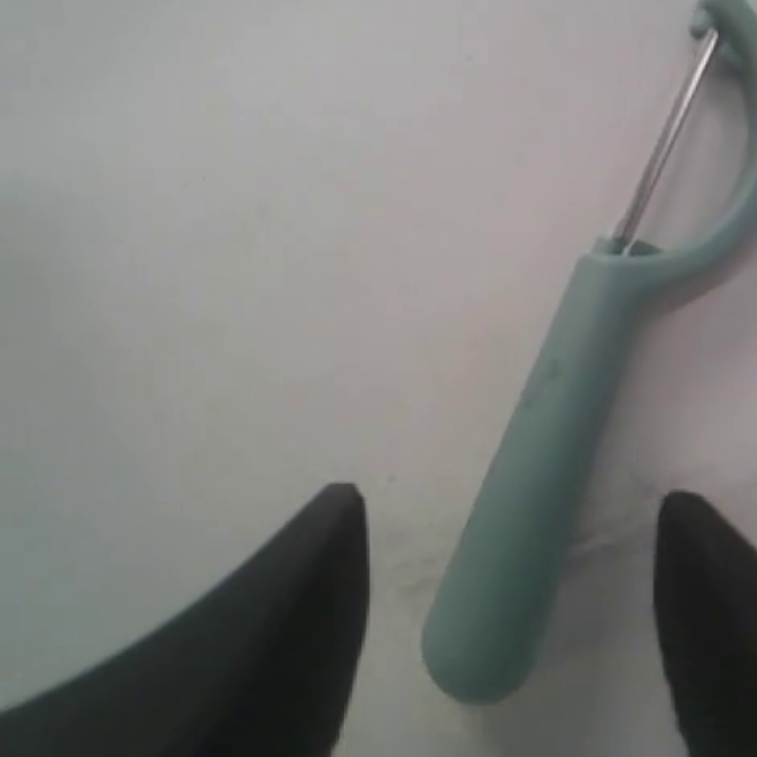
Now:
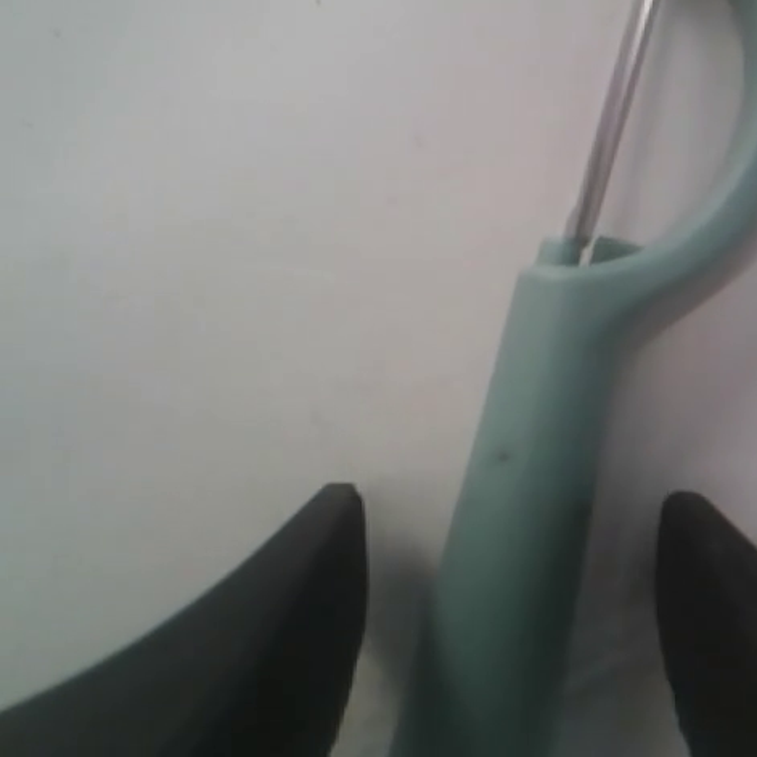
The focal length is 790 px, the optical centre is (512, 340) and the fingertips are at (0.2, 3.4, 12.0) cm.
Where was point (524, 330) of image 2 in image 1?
[579, 293]
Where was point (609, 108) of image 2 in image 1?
[655, 153]
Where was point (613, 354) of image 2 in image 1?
[636, 319]
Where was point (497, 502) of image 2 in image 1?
[546, 405]
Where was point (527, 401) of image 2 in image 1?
[576, 340]
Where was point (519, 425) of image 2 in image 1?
[569, 355]
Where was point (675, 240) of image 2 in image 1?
[690, 245]
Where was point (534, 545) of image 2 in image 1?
[567, 437]
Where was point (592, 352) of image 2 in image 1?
[623, 314]
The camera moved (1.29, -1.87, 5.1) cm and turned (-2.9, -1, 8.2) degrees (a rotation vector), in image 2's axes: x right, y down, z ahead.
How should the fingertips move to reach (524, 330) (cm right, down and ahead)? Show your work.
Match in image 1: (579, 293)
Lens distortion: small
Without the rotation = (579, 293) rotated by (2.9, 1, -8.2) degrees = (583, 243)
Disparity in y = 243 - 330 = -87 px
Pixels from centre = 243 - 340 = -97 px
Depth = (focal length * move down - pixels from centre * move ahead) / disparity = (790 * (-1.87) - (-97) * 5.1) / (-87) = (-1477.3 - (-494.7)) / (-87) = -982.6 / (-87) = 11.3 cm
Right of the camera = (x - centre x) * depth / focal length = (524 - 512) * 11.3 / 790 = 0.2 cm
Down from the camera = (y - centre y) * depth / focal length = (330 - 340) * 11.3 / 790 = -0.1 cm
Offset = (right, down, depth) - fingertips = (0.2, -0.1, 11.3) - (0.2, 3.4, 12.0) = (0.0, -3.5, -0.7) cm
Between the fingers? no
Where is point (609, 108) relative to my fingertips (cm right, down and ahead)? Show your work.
Match in image 1: (655, 153)
Lens distortion: small
Without the rotation = (655, 153) rotated by (2.9, 1, -8.2) degrees = (640, 90)
Disparity in x = 640 - 609 = 31 px
Pixels from centre = 640 - 512 = 128 px
Depth = (focal length * move right - pixels from centre * move ahead) / disparity = (790 * 1.29 - 128 * 5.1) / 31 = (1019.1 - 652.8) / 31 = 366.3 / 31 = 11.8 cm
Right of the camera = (x - centre x) * depth / focal length = (609 - 512) * 11.8 / 790 = 1.4 cm
Down from the camera = (y - centre y) * depth / focal length = (108 - 340) * 11.8 / 790 = -3.5 cm
Offset = (right, down, depth) - fingertips = (1.4, -3.5, 11.8) - (0.2, 3.4, 12.0) = (1.2, -6.9, -0.2) cm
Between the fingers? no
